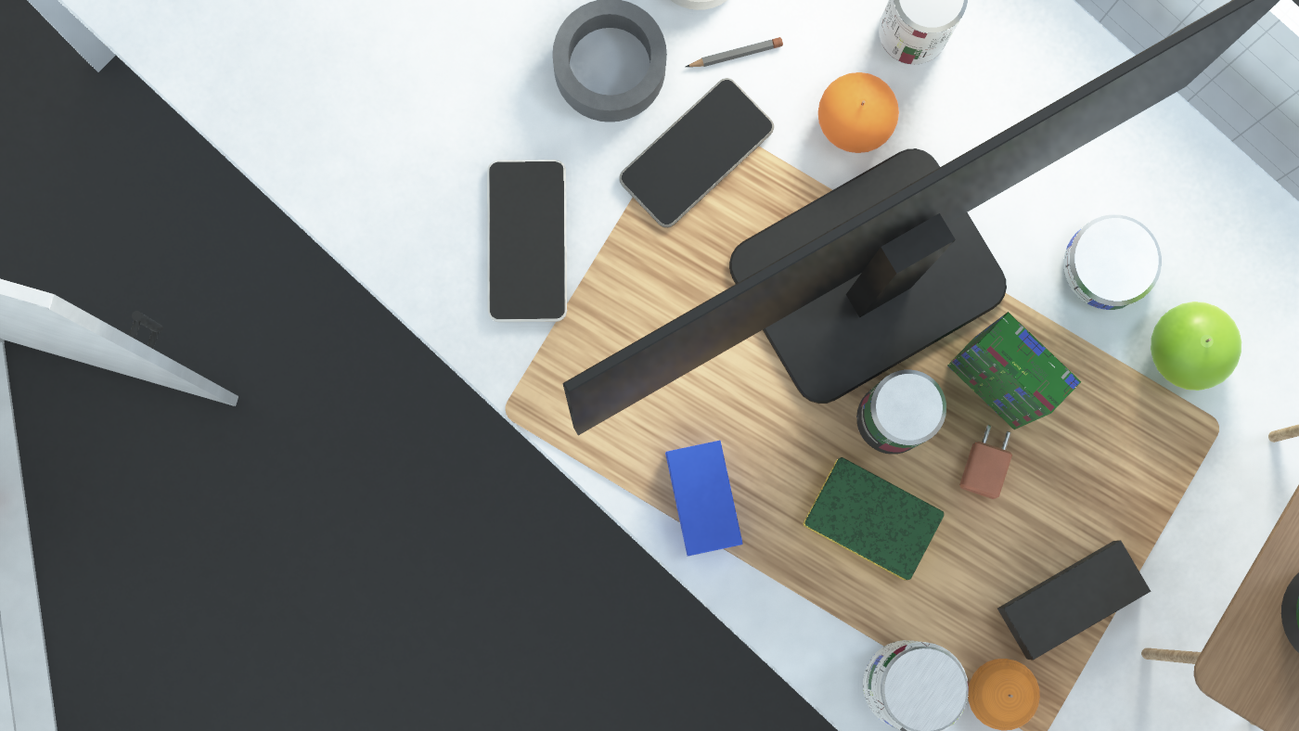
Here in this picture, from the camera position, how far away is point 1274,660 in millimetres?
1763

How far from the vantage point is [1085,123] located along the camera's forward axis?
173.7 centimetres

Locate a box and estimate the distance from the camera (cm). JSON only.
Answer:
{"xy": [1013, 372], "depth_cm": 185.1}

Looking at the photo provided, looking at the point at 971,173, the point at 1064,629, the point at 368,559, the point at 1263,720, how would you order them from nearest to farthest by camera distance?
the point at 971,173
the point at 1263,720
the point at 1064,629
the point at 368,559

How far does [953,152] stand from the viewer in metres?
2.051

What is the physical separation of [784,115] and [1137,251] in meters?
0.349

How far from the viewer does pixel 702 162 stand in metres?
2.036

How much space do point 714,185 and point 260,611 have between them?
1125 mm

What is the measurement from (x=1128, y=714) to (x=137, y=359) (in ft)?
3.673

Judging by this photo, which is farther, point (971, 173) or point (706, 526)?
point (706, 526)

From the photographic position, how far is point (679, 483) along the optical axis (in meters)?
1.984

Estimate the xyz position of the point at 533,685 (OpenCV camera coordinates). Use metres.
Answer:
(-0.151, 0.418, 2.867)

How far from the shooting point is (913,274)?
1864mm

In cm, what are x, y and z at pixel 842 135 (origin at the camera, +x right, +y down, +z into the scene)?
(17.6, -20.9, 199.6)

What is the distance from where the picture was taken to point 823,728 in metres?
2.866

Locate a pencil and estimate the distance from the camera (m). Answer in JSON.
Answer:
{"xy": [738, 53], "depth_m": 2.050}

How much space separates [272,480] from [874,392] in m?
1.213

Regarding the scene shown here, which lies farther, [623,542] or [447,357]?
[623,542]

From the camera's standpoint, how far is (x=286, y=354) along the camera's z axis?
9.544 ft
